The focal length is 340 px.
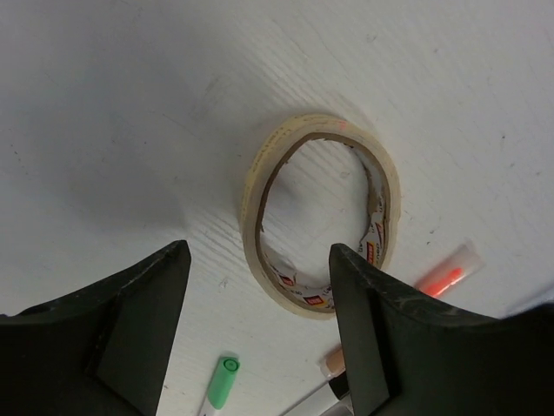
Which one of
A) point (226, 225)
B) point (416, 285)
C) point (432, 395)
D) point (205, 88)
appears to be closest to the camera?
point (432, 395)

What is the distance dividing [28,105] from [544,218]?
277mm

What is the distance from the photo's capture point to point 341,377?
0.744 feet

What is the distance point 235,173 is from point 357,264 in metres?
0.07

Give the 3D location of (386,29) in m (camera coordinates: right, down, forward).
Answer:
(0.047, -0.076, 0.146)

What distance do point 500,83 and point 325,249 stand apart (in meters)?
0.12

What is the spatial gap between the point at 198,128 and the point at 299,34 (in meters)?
0.06

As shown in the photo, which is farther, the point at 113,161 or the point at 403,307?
the point at 113,161

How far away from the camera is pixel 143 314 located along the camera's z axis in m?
0.10

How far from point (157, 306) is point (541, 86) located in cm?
20.4

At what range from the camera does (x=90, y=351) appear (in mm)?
69

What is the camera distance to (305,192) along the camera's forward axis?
0.555 ft

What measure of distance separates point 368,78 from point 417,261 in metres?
0.11

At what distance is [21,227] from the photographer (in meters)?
0.15

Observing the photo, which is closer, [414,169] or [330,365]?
[414,169]

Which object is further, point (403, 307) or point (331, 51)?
point (331, 51)

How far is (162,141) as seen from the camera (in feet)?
0.48

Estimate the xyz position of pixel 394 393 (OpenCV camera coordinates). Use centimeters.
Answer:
(2.6, 4.1, 7.4)

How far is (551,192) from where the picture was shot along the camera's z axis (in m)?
0.20

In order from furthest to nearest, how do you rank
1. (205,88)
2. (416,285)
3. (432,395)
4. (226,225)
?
1. (416,285)
2. (226,225)
3. (205,88)
4. (432,395)

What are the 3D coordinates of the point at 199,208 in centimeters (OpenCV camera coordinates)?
(-3.7, 0.0, 16.1)

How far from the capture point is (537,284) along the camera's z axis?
0.766ft

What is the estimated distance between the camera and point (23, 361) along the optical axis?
0.05m
